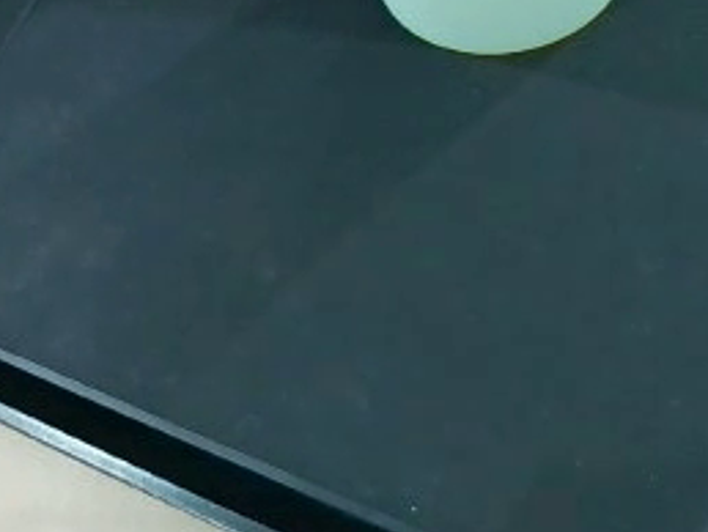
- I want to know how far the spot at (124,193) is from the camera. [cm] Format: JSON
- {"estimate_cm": 25.1}
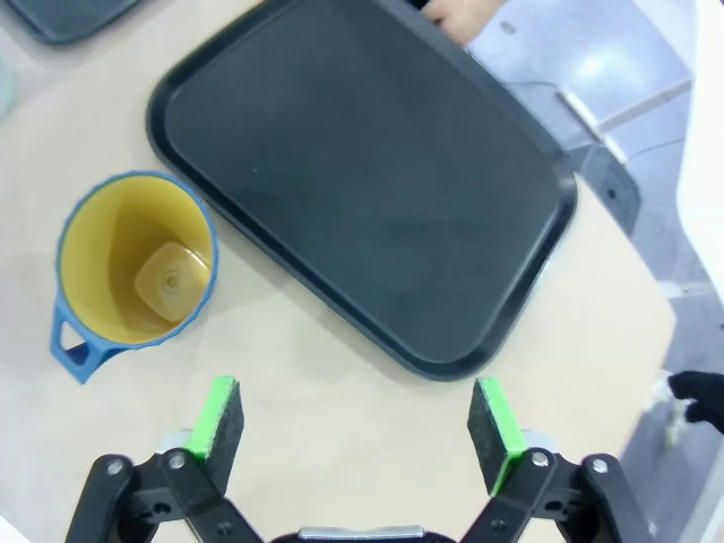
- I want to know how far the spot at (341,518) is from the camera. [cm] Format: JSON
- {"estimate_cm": 28.8}
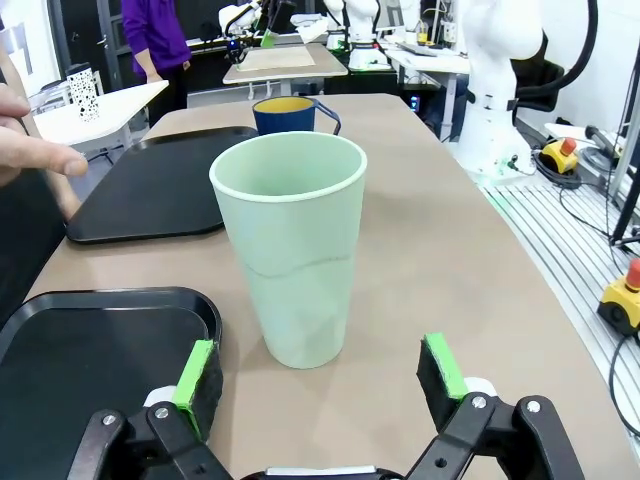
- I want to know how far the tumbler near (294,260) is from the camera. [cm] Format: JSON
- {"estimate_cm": 18.4}
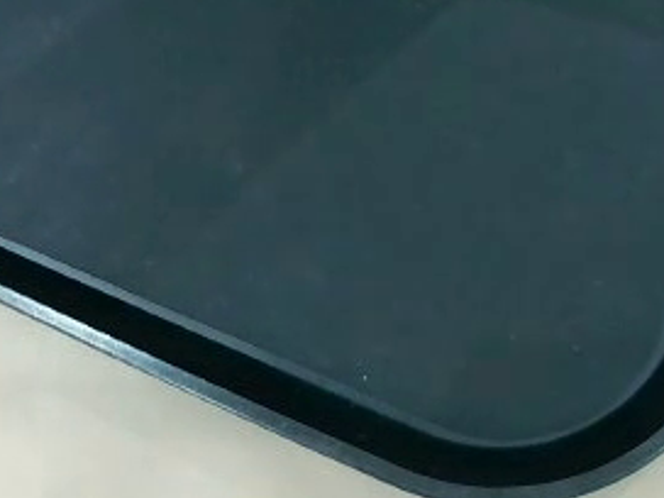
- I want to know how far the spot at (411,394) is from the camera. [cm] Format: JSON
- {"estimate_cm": 20.0}
